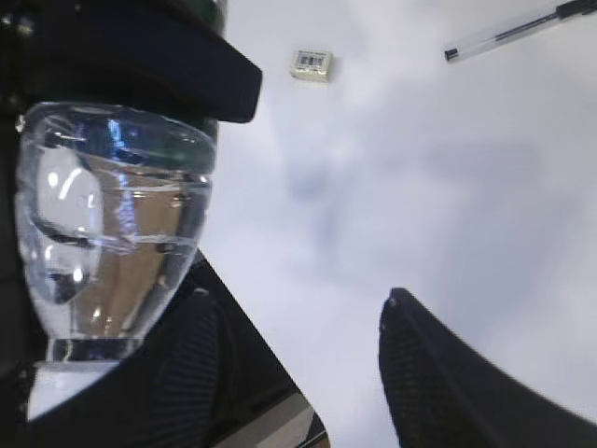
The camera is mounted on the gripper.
Operator: If the arm drove the camera straight at either of the eraser or the bottle seen at (113, 225) at the same speed, which would leave less time to stop before impact?
Robot: the bottle
Operator: If this photo were turned upside down, would the bottle seen at (113, 225) show up to the right or left of the eraser?
Robot: right
Operator: Turn the picture a full 360 degrees. Is the eraser now to the left or right of the bottle seen at (113, 225)?
Robot: right
Operator: Is the claim 'the eraser is nearer the camera than the bottle seen at (113, 225)' true?
Robot: no
